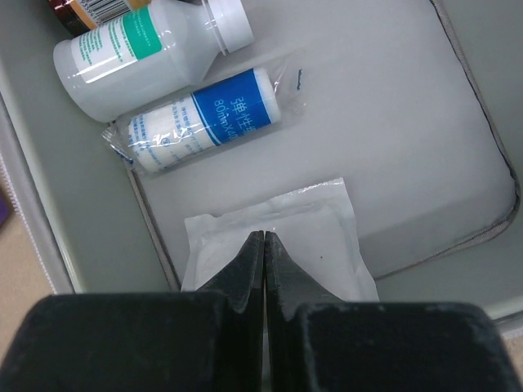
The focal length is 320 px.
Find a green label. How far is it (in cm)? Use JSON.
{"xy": [144, 42], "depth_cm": 15.6}
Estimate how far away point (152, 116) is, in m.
0.170
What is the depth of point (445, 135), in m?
0.184
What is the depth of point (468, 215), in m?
0.184
